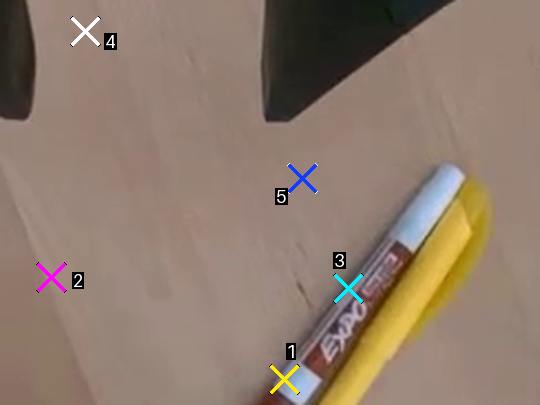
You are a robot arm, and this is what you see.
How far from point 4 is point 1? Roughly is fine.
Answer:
Roughly 13 centimetres in a straight line.
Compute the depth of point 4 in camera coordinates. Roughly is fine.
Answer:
22 centimetres, roughly.
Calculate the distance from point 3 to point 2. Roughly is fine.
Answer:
Somewhere around 9 centimetres.
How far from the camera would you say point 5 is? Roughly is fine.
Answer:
That's 23 centimetres.
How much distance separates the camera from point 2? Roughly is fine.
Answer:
Roughly 22 centimetres from the viewpoint.
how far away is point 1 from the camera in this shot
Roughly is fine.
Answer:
Approximately 22 centimetres.
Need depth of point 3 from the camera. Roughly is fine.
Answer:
Estimated at 23 centimetres.
